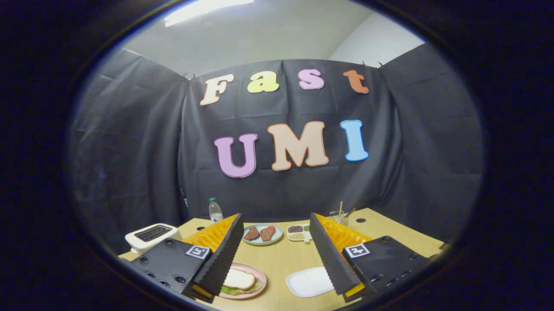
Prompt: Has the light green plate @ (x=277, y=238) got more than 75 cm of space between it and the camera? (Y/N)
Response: N.

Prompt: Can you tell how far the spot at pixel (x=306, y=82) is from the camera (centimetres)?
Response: I'd estimate 91.7 cm.

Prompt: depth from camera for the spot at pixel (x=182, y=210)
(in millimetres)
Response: 812 mm or so.

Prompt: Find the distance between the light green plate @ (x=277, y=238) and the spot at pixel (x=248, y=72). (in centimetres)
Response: Just about 133.1 cm.

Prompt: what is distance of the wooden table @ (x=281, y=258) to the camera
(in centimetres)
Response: Looks like 41.3 cm.

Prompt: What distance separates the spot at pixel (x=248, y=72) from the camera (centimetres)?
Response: Roughly 94.1 cm from the viewpoint.

